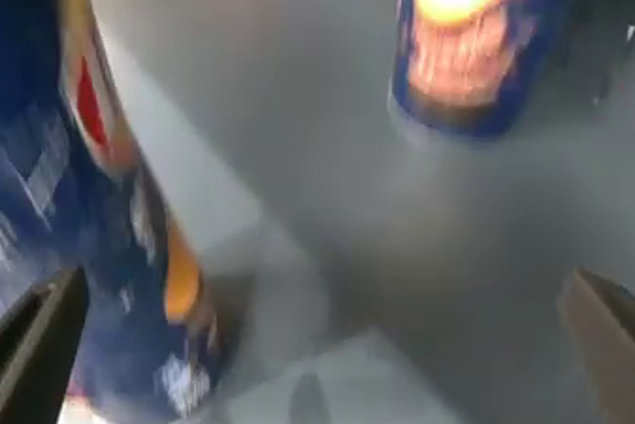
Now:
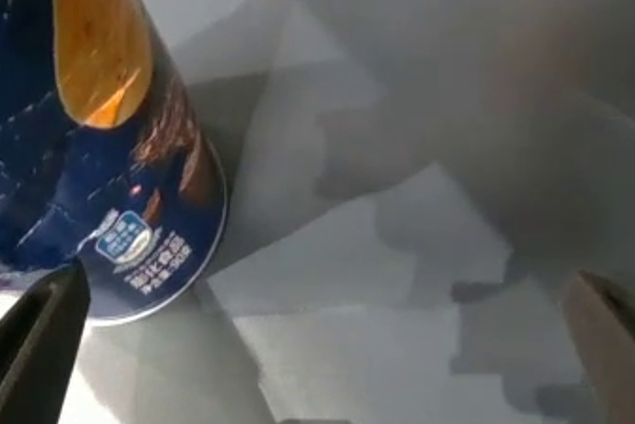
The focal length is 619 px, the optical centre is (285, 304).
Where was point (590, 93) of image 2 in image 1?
[465, 285]
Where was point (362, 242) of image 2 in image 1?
[322, 382]
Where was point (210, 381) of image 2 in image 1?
out of view
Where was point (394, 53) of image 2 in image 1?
[340, 260]
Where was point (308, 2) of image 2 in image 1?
[284, 227]
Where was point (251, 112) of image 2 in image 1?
[248, 297]
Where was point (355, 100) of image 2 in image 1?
[316, 289]
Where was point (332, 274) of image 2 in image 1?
[303, 403]
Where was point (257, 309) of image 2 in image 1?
out of view
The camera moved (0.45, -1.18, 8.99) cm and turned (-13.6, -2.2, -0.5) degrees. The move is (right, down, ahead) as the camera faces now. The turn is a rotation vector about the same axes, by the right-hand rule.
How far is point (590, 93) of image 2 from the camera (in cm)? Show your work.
Match in image 1: (465, 285)
Lens distortion: small
With the camera's turn undone = (465, 285) rotated by (13.6, 2.2, 0.5) degrees = (499, 135)
Parallax in x = 499 - 590 = -91 px
Pixels from centre = 499 - 285 = 214 px
Depth = (focal length × move right - pixels from centre × move ahead) / parallax = (619 × 0.45 - 214 × 8.99) / (-91) = (278.55 - 1923.86) / (-91) = -1645.31 / (-91) = 18.1 cm
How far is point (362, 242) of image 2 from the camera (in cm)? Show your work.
Match in image 1: (322, 382)
Lens distortion: small
With the camera's turn undone = (322, 382) rotated by (13.6, 2.2, 0.5) degrees = (346, 235)
Parallax in x = 346 - 362 = -16 px
Pixels from centre = 346 - 285 = 61 px
Depth = (focal length × move right - pixels from centre × move ahead) / parallax = (619 × 0.45 - 61 × 8.99) / (-16) = (278.55 - 548.39) / (-16) = -269.84 / (-16) = 16.9 cm
